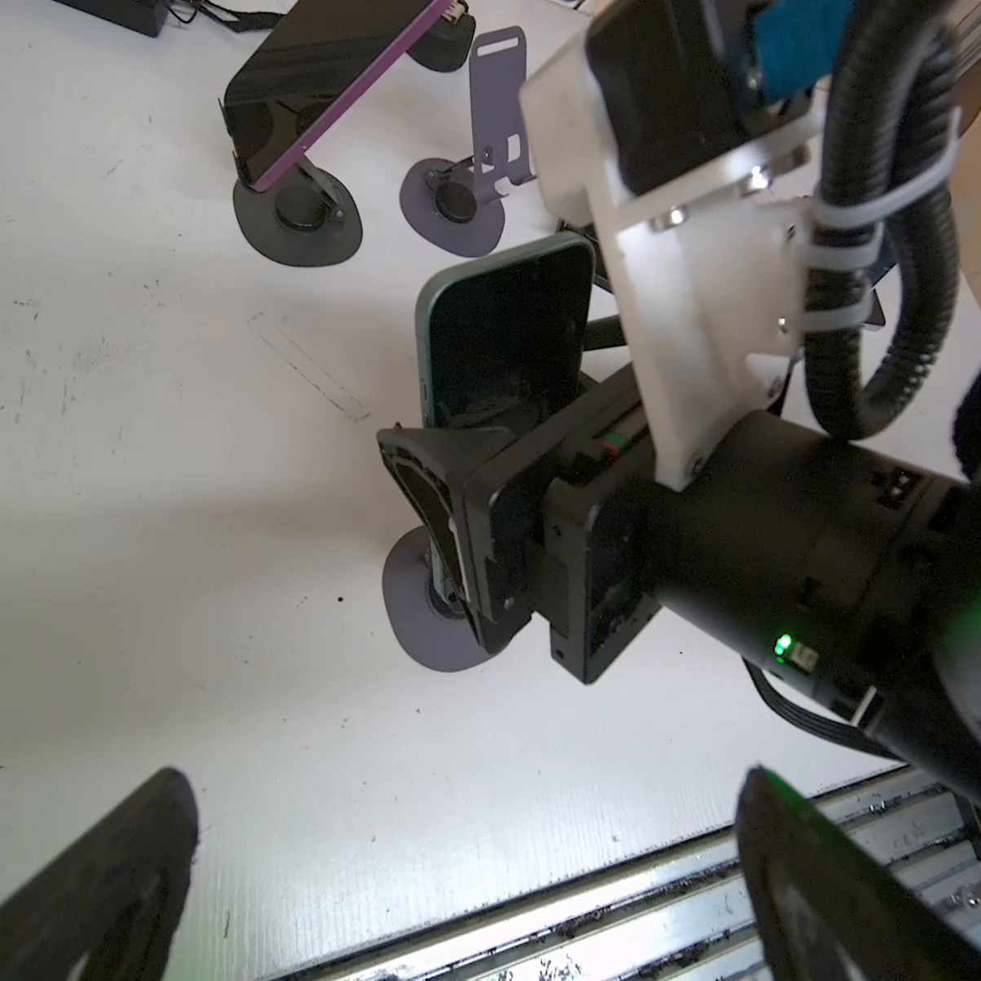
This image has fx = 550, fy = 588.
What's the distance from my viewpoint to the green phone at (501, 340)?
About 18.5 cm.
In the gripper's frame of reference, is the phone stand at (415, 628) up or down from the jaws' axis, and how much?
Shift 11.7 cm down.
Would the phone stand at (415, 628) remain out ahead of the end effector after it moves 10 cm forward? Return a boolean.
true
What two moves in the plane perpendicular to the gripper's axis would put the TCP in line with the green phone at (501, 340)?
Move 1.3 cm right and 4.7 cm up.
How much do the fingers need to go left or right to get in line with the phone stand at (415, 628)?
For the phone stand at (415, 628): 2.7 cm left.
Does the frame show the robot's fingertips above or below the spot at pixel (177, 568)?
In the frame, the robot's fingertips are below the spot at pixel (177, 568).
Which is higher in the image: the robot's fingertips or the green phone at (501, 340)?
The green phone at (501, 340) is higher in the image.
